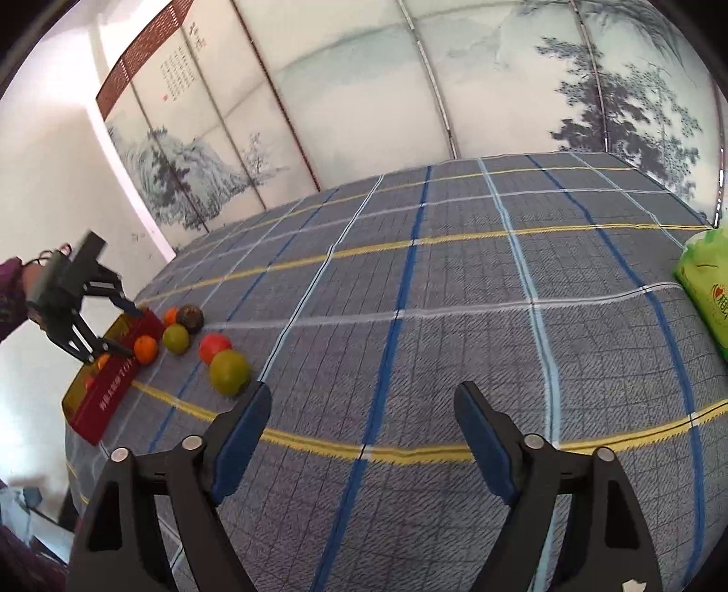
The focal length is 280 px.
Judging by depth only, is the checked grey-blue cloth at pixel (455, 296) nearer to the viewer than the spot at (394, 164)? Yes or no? yes
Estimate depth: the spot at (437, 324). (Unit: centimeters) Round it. 19 centimeters
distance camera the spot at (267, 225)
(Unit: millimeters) 565 millimeters
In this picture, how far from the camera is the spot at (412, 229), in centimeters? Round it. 31 centimeters
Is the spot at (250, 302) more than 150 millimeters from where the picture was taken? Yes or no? yes
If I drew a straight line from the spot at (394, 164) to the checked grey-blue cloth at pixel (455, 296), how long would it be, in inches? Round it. 30 inches
